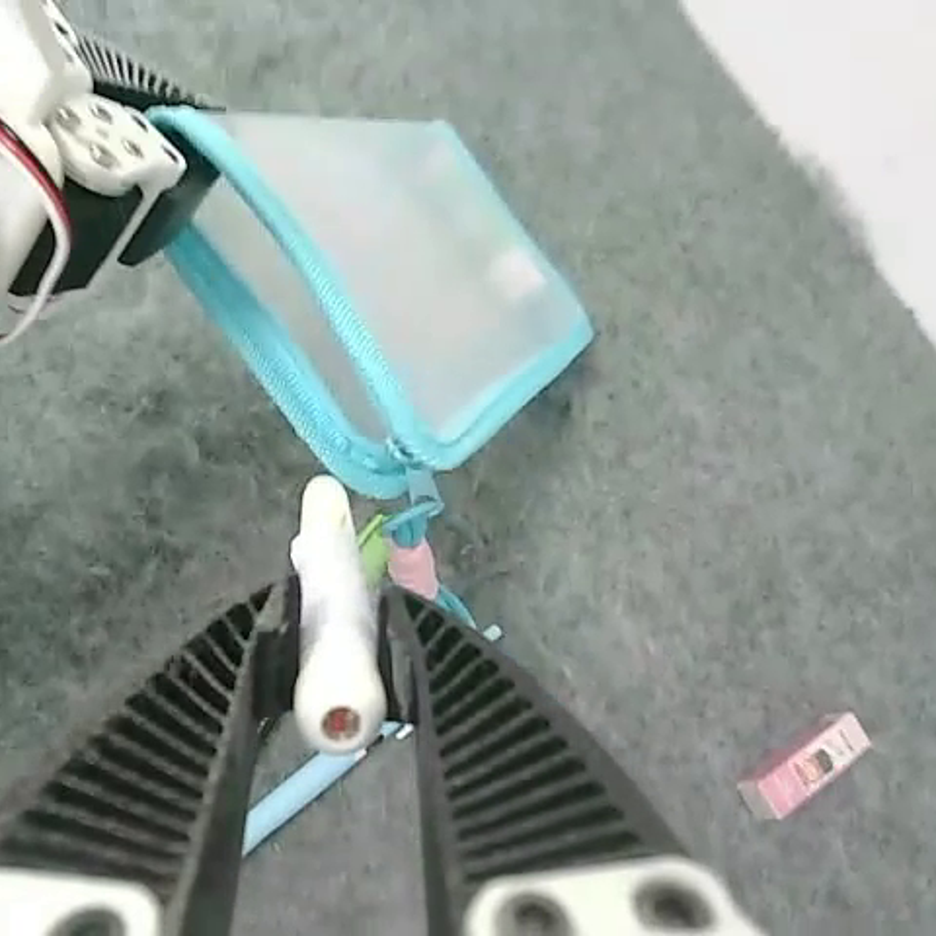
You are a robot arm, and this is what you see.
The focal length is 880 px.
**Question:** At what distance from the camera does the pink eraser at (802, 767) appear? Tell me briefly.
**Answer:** From the lens, the pink eraser at (802, 767) is about 37.1 centimeters away.

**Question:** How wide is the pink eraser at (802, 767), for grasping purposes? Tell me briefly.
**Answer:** To fit around the pink eraser at (802, 767), the fingers should spread 2.0 centimeters.

